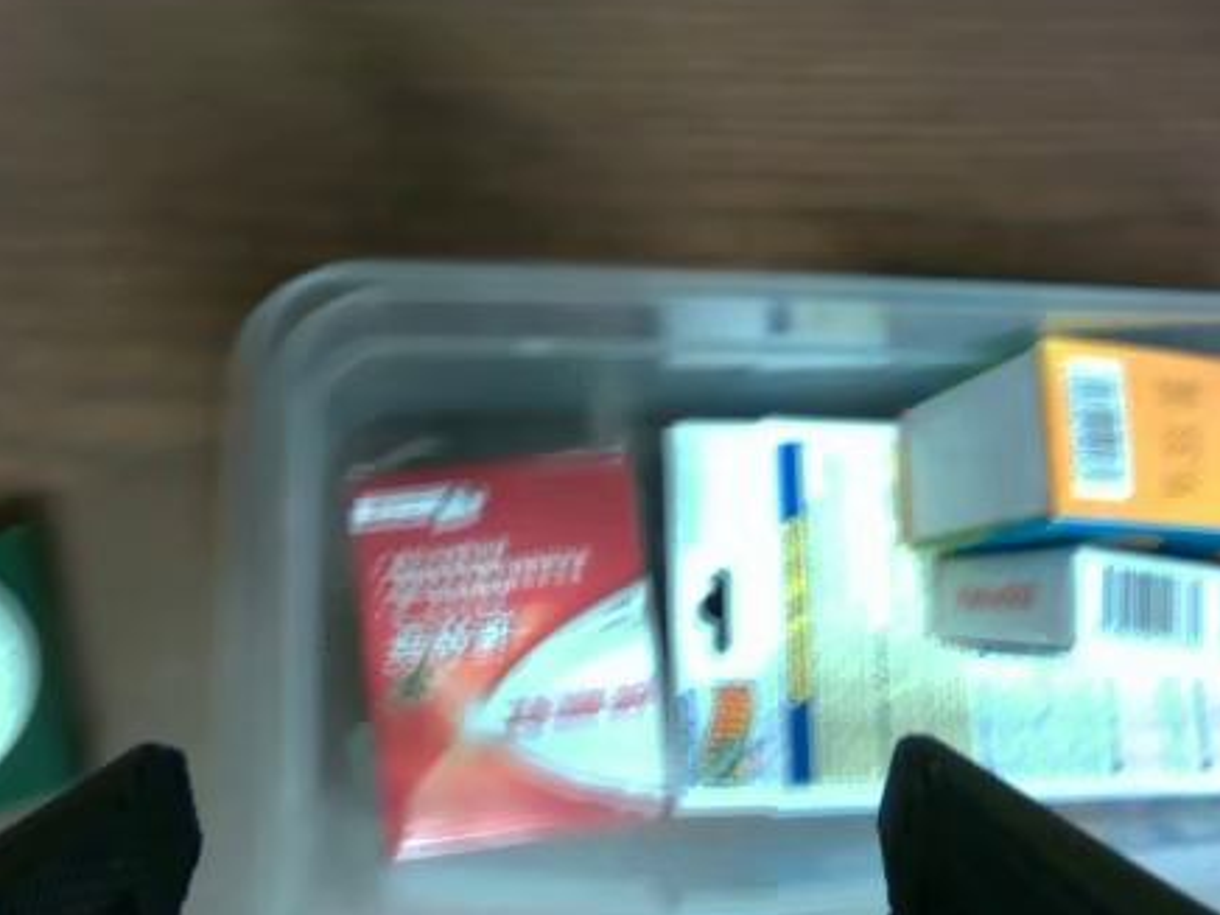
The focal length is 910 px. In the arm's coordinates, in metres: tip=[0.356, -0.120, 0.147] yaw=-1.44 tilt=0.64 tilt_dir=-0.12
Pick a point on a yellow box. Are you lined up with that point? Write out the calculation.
Yellow box: pixel (1210, 454)
Going straight down, the gripper lands at: (418, 695)
Error right in the picture ≈ 0.164 m
Error up in the picture ≈ 0.054 m
Picture right, in the arm's axes = (cos(yaw), sin(yaw)) = (cos(-1.44), sin(-1.44)) = (0.130, -0.991)
Picture up, in the arm's axes = (-sin(yaw), cos(yaw)) = (0.991, 0.130)
Move = error right × picture right + error up × picture up = 0.164 × (0.130, -0.991) + 0.054 × (0.991, 0.130) = (0.075, -0.156) m
Target = tip + move = (0.356, -0.120) + (0.075, -0.156) = (0.431, -0.276) m
Distance to move = √(0.075² + (-0.156)²) = 0.173 m
Lined up (within 0.02 m)? 0.173 ≥ 0.02, so no
